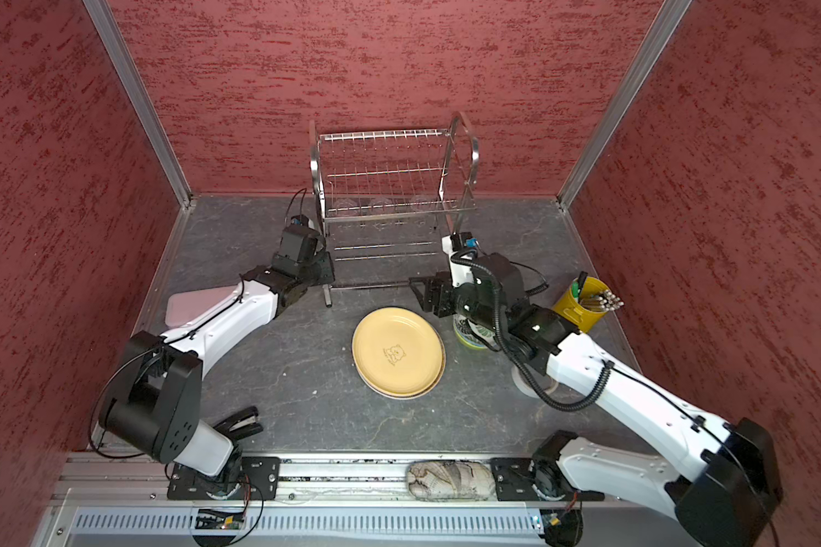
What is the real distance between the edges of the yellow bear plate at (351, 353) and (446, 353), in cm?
21.2
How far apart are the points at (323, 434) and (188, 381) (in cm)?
46.6
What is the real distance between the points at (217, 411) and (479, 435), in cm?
54.6
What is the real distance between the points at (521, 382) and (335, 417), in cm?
40.4
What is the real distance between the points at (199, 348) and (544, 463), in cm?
59.1
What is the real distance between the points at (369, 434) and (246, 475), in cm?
24.5
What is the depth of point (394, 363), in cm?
87.1
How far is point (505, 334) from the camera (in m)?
0.577
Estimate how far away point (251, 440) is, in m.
0.803
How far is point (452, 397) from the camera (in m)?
0.862
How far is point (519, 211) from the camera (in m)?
1.207
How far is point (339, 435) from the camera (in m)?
0.810
